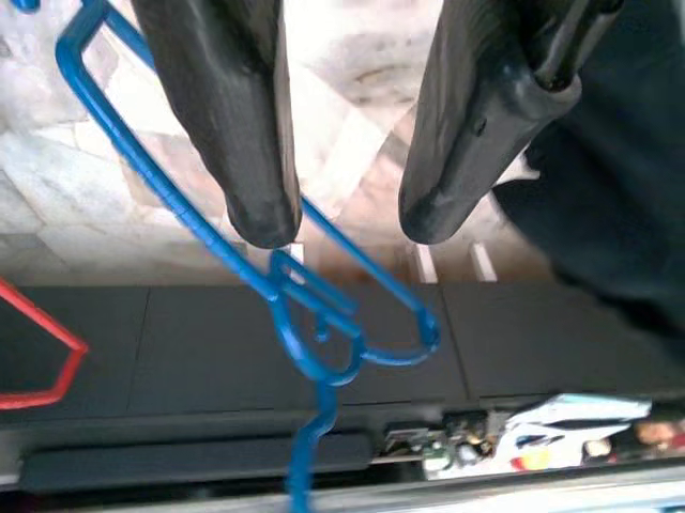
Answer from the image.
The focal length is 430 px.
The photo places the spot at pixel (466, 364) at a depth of 0.989 meters.
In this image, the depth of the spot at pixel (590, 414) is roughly 1.052 meters.
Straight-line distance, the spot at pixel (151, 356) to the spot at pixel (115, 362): 0.076 meters.
